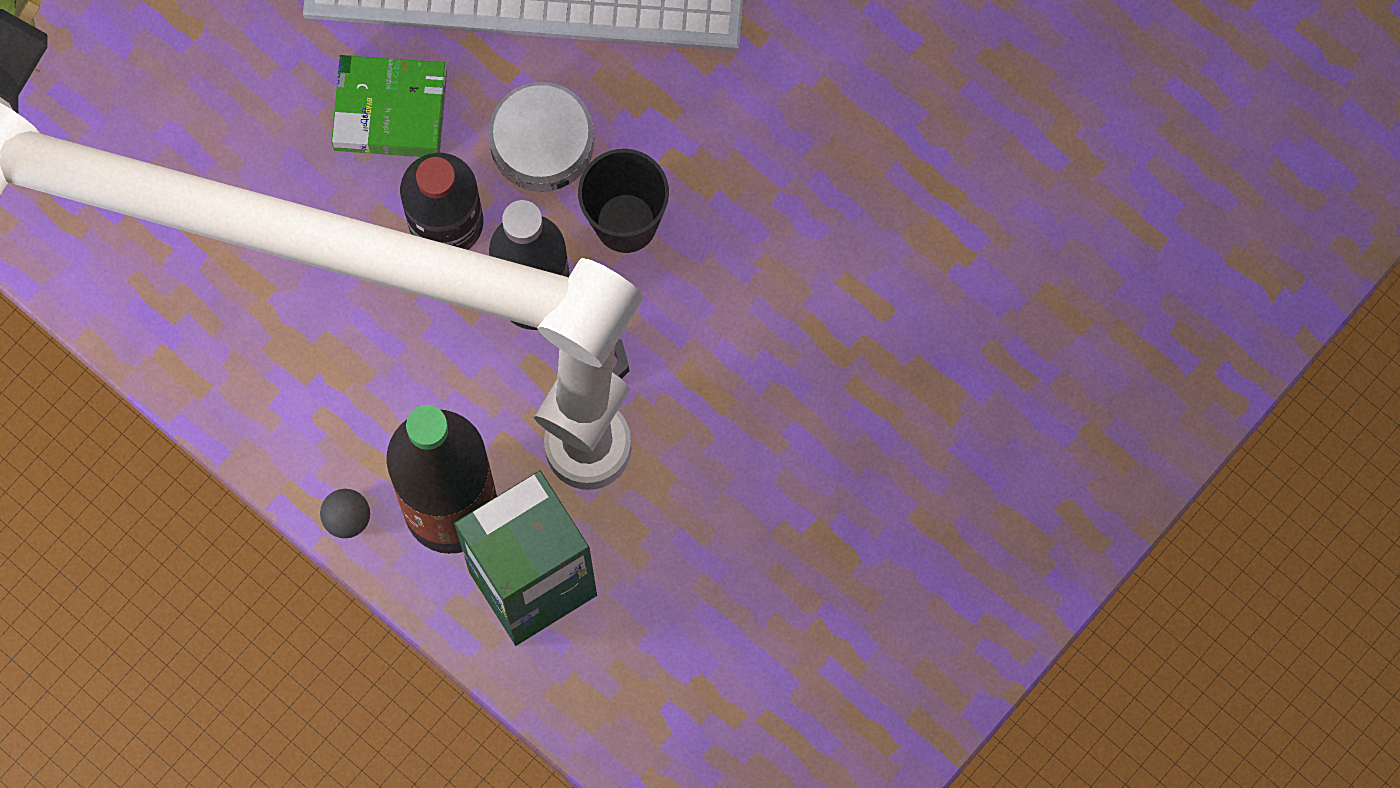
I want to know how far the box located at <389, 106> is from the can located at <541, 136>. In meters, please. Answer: It's about 0.13 m.
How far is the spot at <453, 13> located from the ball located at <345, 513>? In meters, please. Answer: About 0.43 m.
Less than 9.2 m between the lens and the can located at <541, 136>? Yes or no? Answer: Yes
